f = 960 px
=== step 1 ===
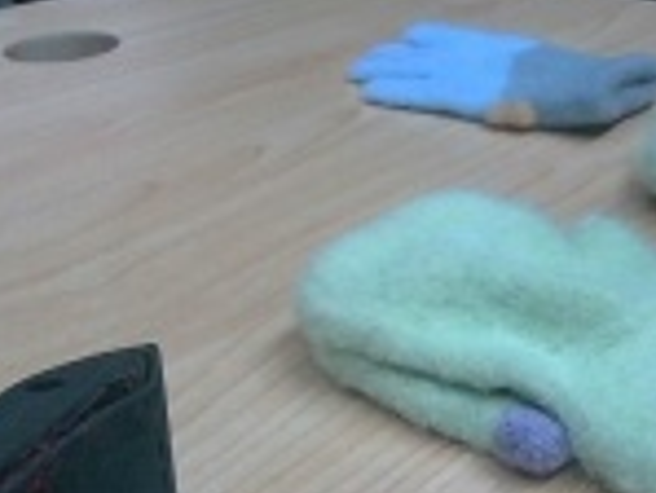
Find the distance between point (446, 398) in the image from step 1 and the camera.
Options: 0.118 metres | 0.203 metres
0.203 metres
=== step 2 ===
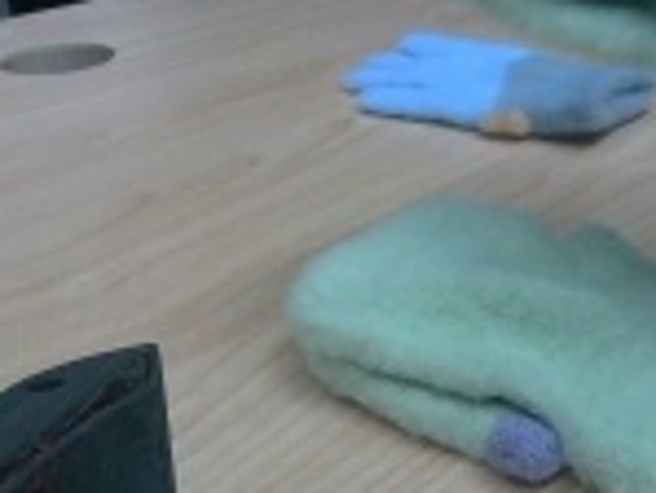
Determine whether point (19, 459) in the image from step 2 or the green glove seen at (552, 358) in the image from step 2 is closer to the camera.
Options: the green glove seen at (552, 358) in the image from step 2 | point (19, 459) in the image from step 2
point (19, 459) in the image from step 2
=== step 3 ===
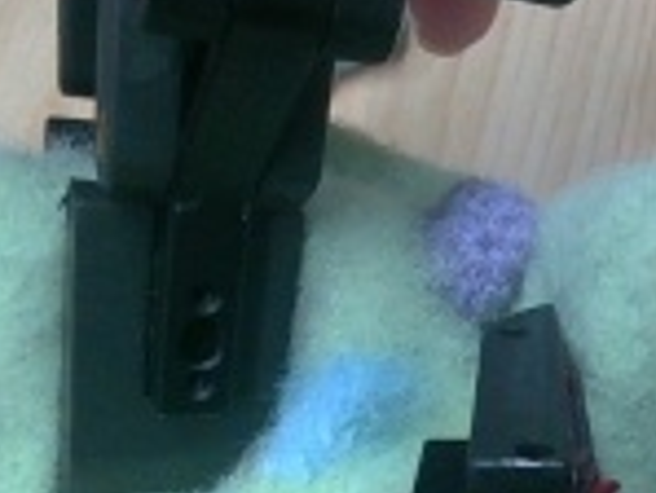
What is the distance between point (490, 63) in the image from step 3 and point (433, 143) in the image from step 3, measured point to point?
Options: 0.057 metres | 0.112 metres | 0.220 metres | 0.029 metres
0.029 metres
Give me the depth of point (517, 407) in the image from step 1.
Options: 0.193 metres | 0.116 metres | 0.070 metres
0.193 metres
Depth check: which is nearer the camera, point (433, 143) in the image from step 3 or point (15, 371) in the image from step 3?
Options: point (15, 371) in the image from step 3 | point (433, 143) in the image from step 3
point (15, 371) in the image from step 3
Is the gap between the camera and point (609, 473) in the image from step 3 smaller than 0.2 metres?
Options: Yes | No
Yes
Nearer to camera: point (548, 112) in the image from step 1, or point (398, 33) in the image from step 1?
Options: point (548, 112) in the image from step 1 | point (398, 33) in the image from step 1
point (548, 112) in the image from step 1
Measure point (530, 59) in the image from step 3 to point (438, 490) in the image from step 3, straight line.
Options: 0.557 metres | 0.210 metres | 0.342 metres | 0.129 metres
0.210 metres
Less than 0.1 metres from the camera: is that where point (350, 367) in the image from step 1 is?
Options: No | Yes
No
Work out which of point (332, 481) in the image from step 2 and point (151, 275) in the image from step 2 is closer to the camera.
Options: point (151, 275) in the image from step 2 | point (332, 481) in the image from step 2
point (332, 481) in the image from step 2
